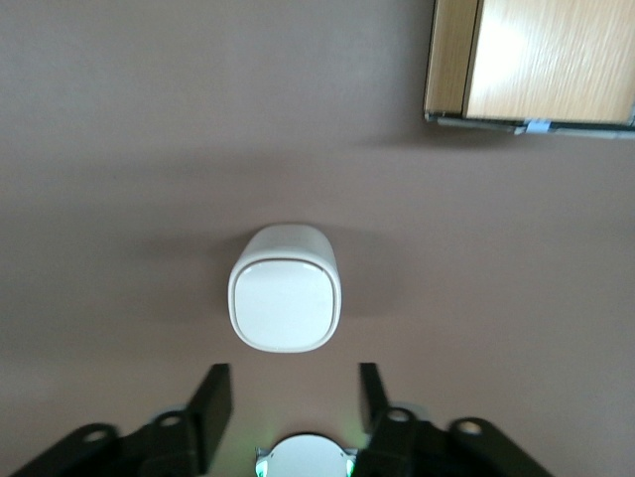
Depth-wise, the spot at x=315, y=394 or the spot at x=61, y=191: which comes first? Answer: The spot at x=61, y=191 is closest.
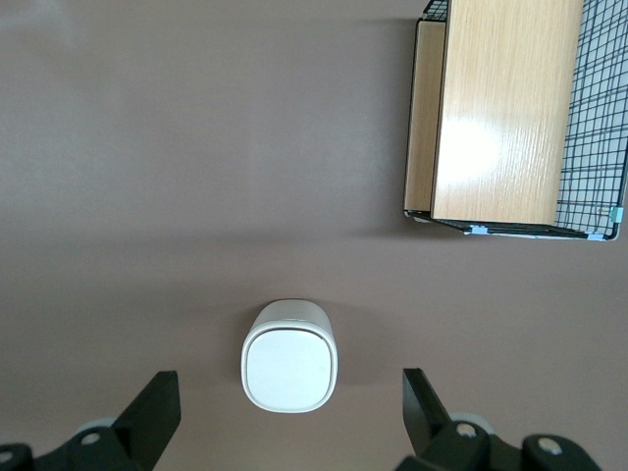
Depth-wise, the spot at x=529, y=373 or the spot at x=453, y=179: which comes first? Answer: The spot at x=453, y=179 is closest.
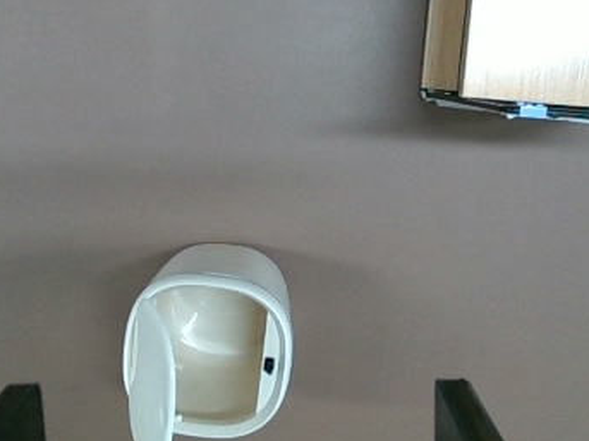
Depth-wise, the spot at x=43, y=69 or the spot at x=485, y=21: which comes first? Answer: The spot at x=485, y=21 is closest.
